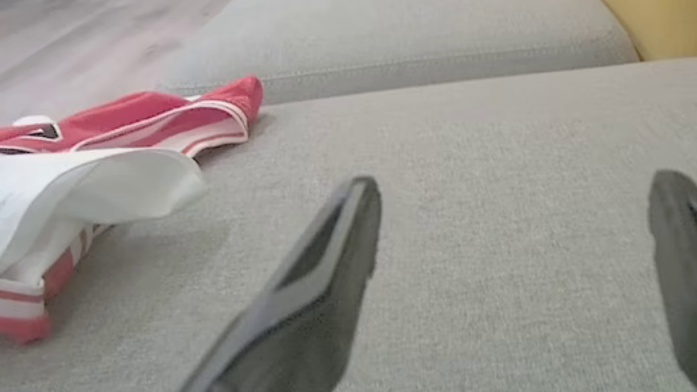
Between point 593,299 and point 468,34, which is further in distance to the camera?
point 468,34

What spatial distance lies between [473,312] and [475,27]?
52.3cm

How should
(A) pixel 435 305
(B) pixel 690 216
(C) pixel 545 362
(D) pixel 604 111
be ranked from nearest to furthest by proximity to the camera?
1. (B) pixel 690 216
2. (C) pixel 545 362
3. (A) pixel 435 305
4. (D) pixel 604 111

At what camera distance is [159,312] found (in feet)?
1.04

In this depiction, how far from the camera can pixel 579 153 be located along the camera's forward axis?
0.37 metres

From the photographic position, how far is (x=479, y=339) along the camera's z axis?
0.869 ft

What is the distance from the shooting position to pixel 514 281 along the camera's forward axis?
28.6 centimetres

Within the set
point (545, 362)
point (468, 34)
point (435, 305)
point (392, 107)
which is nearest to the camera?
point (545, 362)

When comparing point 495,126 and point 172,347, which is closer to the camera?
point 172,347

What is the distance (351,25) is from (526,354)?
0.60m

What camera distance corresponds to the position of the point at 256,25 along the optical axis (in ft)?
2.75

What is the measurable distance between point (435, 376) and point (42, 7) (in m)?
3.37

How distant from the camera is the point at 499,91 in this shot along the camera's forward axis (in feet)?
1.56

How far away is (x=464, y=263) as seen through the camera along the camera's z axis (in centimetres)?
30.1

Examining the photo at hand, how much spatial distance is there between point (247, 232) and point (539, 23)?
504 mm

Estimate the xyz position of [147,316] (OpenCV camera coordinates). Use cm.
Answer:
(-8.3, 5.1, 31.7)

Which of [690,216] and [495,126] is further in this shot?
[495,126]

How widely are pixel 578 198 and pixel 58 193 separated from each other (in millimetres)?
235

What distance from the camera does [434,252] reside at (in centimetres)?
31.2

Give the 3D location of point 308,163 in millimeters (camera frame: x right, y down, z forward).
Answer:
(-22, -20, 414)

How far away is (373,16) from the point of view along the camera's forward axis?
790mm

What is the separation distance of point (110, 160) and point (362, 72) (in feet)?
1.45

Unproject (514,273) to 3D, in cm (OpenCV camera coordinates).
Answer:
(7.3, 3.5, 29.0)
